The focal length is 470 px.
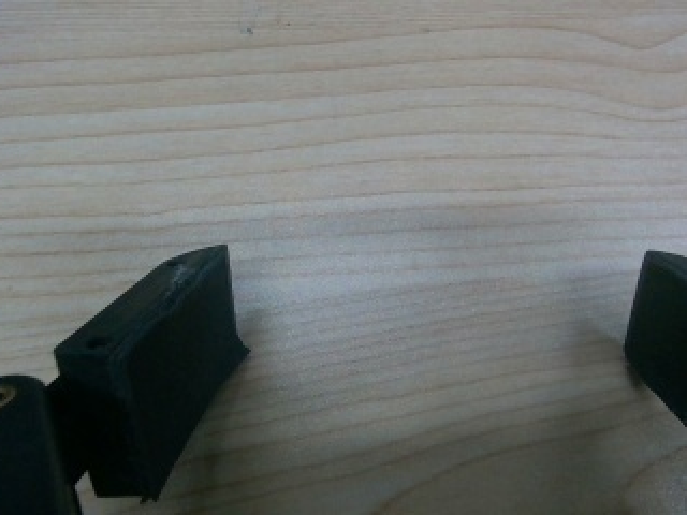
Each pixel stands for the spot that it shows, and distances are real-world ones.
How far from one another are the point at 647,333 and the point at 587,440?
27mm

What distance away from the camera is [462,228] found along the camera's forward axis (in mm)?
112

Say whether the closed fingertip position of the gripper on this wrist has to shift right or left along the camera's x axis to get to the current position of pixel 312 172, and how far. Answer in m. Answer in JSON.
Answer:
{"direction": "left", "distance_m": 0.028}

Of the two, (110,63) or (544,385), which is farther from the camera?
(110,63)

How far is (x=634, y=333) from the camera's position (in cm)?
8.9

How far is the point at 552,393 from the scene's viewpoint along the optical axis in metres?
0.093

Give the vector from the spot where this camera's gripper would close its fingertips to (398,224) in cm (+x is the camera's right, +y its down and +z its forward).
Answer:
(-0.7, -1.6, 0.2)

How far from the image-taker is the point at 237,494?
9.1 centimetres

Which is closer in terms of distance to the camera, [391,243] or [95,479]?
[95,479]

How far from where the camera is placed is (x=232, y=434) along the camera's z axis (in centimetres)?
9.6

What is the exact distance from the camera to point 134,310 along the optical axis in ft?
0.233

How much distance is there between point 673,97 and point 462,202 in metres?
0.073

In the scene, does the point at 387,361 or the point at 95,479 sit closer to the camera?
the point at 95,479

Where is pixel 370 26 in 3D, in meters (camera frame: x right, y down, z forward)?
(0.009, -0.072, 0.145)

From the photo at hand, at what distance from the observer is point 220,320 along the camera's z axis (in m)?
0.087

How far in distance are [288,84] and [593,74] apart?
8.9cm

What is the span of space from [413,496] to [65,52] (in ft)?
0.511

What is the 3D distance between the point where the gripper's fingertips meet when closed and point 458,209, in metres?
0.021

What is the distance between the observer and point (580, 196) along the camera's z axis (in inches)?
4.44

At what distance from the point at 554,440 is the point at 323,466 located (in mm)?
46

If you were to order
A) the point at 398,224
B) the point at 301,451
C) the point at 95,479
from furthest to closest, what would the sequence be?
1. the point at 398,224
2. the point at 301,451
3. the point at 95,479

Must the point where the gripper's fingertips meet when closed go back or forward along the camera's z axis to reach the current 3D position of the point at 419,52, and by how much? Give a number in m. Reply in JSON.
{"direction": "forward", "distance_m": 0.026}

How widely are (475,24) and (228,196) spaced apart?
0.093 metres

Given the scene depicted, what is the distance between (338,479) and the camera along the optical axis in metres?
0.090

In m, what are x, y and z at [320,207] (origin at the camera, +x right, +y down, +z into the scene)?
(-0.005, -0.013, 0.118)

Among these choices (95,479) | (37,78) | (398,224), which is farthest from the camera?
(37,78)

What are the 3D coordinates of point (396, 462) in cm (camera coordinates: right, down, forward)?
(1.0, 4.0, 9.1)
